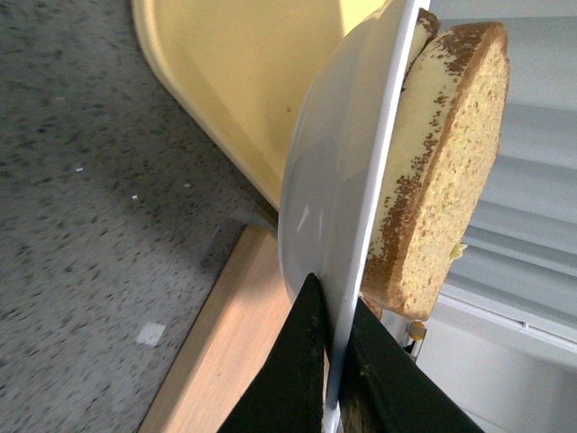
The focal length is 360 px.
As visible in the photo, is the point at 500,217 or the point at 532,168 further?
the point at 500,217

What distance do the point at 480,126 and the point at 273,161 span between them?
116 millimetres

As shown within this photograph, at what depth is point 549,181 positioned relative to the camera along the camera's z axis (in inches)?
22.79

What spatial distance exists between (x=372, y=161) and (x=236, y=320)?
0.16m

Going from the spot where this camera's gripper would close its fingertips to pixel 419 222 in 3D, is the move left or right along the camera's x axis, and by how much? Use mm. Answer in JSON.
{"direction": "right", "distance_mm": 30}

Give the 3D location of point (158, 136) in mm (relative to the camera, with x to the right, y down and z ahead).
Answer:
(-52, -34, 144)

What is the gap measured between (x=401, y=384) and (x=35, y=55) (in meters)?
0.12

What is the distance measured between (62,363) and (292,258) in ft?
0.32

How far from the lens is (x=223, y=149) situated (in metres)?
0.17

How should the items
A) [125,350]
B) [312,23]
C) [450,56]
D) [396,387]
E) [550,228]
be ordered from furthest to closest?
[550,228] → [312,23] → [125,350] → [450,56] → [396,387]

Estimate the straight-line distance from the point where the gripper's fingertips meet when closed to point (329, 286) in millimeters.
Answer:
21

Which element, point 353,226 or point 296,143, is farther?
point 296,143

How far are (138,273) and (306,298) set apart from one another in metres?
0.10

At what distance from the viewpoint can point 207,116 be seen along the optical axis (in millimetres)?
151

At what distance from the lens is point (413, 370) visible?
0.220ft

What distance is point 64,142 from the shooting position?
0.11m

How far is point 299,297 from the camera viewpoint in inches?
3.41

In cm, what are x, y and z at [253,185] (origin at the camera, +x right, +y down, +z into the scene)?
(-1.9, -2.0, 19.7)

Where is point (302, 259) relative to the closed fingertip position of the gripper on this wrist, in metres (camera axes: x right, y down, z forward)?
(-0.005, -0.011, 0.002)

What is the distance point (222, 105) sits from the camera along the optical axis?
16.3 cm

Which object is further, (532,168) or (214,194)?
(532,168)

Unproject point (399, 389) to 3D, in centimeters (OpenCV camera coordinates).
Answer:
(1.9, 2.9, 6.2)

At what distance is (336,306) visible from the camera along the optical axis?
0.08 m

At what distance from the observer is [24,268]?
4.45 inches

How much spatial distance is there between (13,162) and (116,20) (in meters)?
0.06

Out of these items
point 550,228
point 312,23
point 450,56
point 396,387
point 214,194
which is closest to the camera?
point 396,387

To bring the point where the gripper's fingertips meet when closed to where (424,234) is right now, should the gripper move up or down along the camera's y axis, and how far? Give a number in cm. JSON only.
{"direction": "up", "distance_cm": 1.8}
